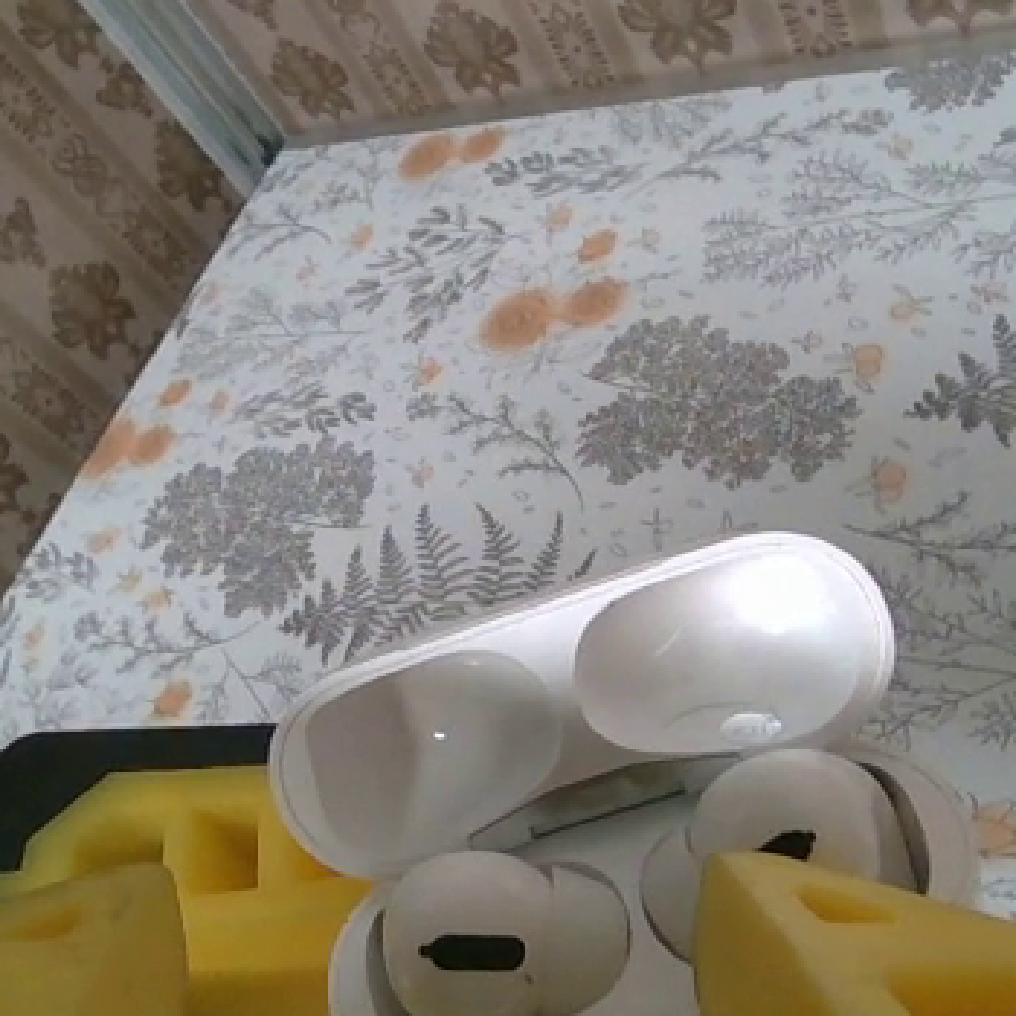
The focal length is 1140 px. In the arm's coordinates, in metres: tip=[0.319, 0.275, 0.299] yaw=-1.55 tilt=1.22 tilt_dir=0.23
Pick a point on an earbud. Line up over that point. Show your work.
Earbud: at (500, 944)
Where the gripper would land: (465, 926)
Offset right in the picture ≈ 0.002 m
Offset up in the picture ≈ -0.001 m
Picture right, in the arm's axes = (cos(yaw), sin(yaw)) = (cos(-1.55), sin(-1.55)) = (0.021, -1.000)
Picture up, in the arm's axes = (-sin(yaw), cos(yaw)) = (1.000, 0.021)
Move = offset right × picture right + offset up × picture up = 0.002 × (0.021, -1.000) + (-0.001) × (1.000, 0.021) = (-0.001, -0.002) m
Goal = tip + move = (0.319, 0.275) + (-0.001, -0.002) = (0.318, 0.273) m
Length of the move = √((-0.001)² + (-0.002)²) = 0.002 m
Lined up before the move (within 0.02 m)? 0.002 < 0.02, so yes
